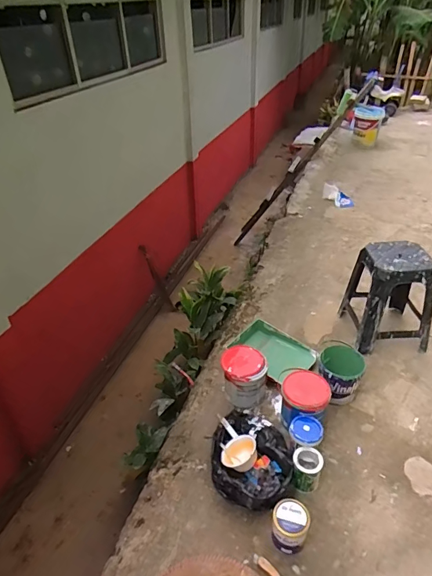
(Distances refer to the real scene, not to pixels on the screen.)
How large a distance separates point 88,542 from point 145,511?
102.4 cm

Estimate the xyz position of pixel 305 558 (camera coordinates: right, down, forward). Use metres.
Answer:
(0.275, 0.833, 1.265)

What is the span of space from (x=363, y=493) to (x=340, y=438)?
21.8cm

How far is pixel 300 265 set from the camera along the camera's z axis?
265.6cm

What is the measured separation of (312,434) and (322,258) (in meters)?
1.494

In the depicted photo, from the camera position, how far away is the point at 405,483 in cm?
147.7

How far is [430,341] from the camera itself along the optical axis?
78.95 inches

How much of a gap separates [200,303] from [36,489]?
149.3cm

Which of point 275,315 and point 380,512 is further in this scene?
point 275,315

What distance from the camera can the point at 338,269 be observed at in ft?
8.513

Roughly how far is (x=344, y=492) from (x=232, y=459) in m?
0.406

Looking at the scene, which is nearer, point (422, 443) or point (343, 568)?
point (343, 568)

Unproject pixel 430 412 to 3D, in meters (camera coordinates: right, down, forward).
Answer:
(0.888, 0.514, 1.705)

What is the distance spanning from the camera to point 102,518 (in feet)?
7.302

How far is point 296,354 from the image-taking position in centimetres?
192.4

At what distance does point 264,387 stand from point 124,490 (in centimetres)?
125.5

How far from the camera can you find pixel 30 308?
2.472 meters

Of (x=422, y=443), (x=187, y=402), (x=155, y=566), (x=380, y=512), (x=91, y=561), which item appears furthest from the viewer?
(x=91, y=561)

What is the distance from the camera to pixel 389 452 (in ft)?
5.173

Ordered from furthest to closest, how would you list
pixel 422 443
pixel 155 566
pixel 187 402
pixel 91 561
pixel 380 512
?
pixel 91 561 > pixel 187 402 > pixel 422 443 > pixel 380 512 > pixel 155 566

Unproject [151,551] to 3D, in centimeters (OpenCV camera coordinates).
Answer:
(-20.4, 83.1, 128.6)

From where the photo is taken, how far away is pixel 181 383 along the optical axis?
2461 mm

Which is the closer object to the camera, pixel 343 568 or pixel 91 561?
pixel 343 568
